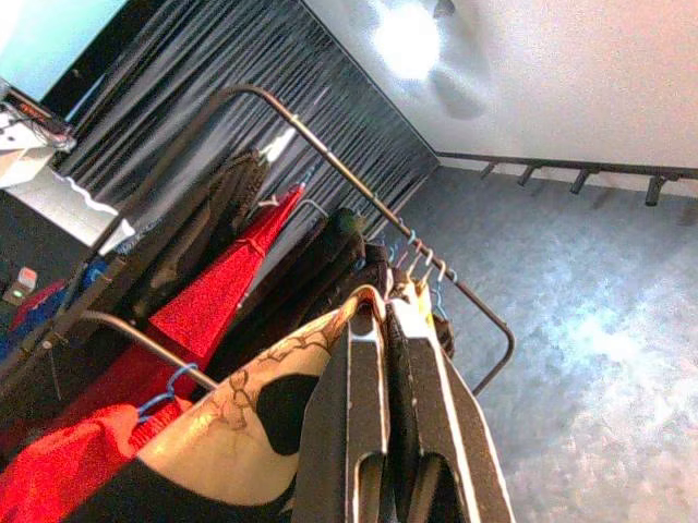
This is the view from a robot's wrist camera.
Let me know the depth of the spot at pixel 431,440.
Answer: 2.5 inches
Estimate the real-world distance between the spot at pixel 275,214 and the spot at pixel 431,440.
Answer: 27.6 inches
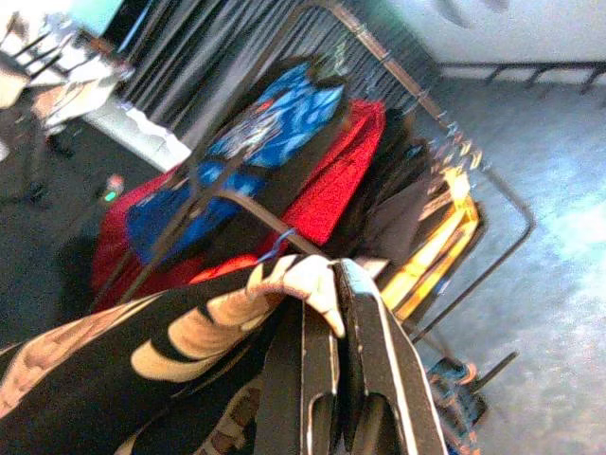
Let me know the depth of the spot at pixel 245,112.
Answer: 36.4 inches
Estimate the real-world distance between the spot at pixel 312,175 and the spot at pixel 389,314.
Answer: 28.6 inches
